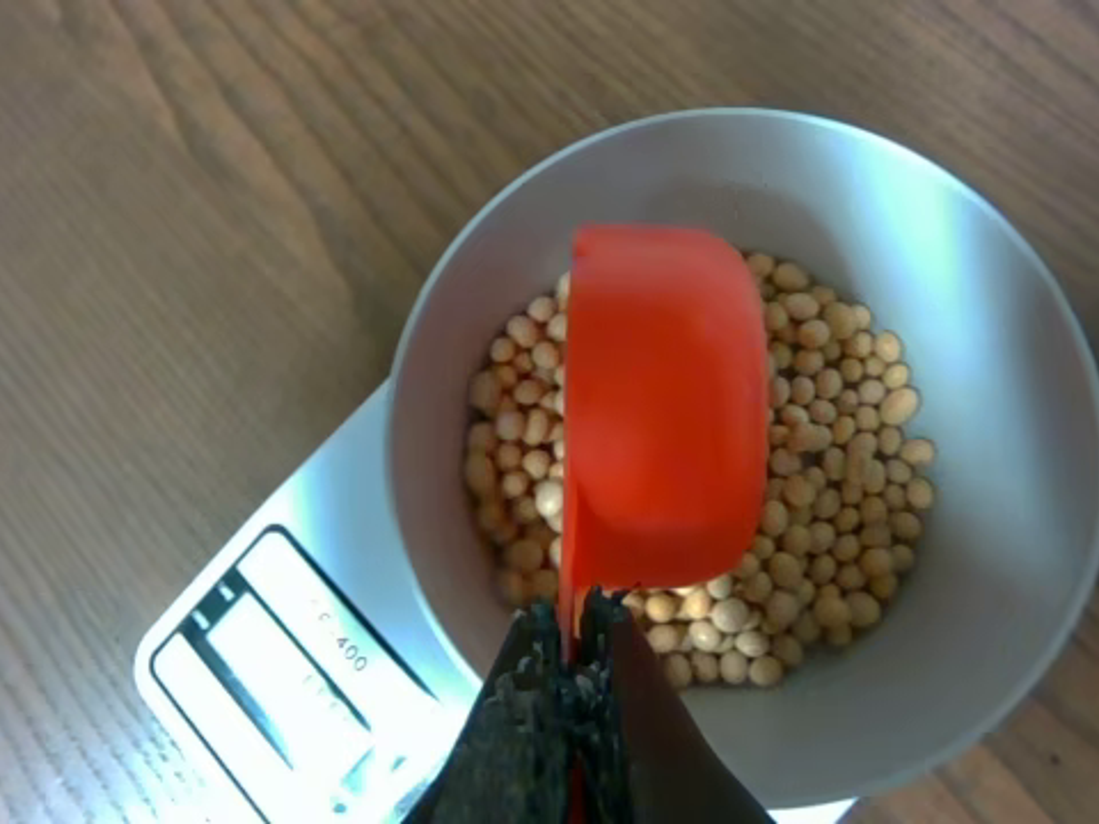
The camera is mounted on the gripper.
<question>Judging by the image, how wide do you think the scoop is? Answer in meters.</question>
<answer>It's about 0.029 m across.</answer>
<question>Is the scoop nearer the camera than the bowl, or is it the reverse?</question>
<answer>Should be the scoop.</answer>
<question>Determine the length of the scoop. Answer in meters.</question>
<answer>It comes to about 0.057 m.</answer>
